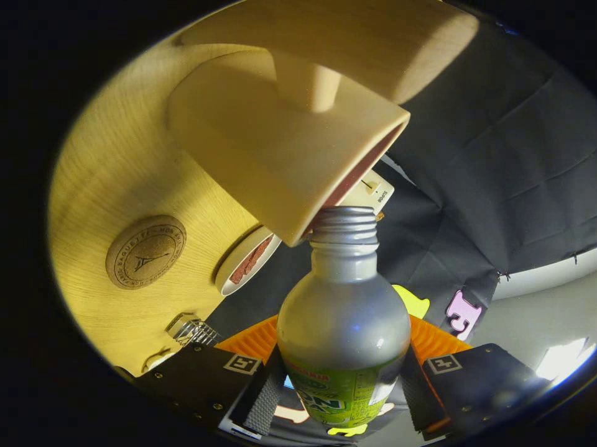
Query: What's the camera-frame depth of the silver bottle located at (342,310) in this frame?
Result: Maybe 70 millimeters.
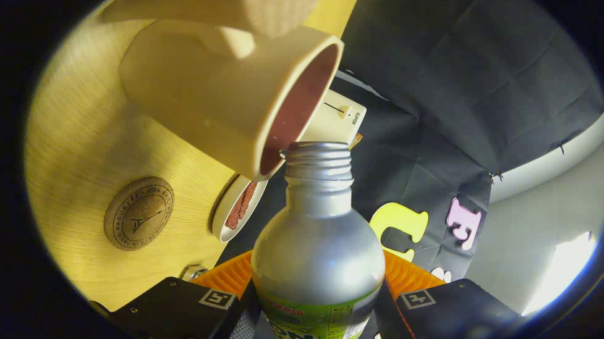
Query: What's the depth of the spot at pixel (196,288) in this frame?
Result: Maybe 67 millimeters.
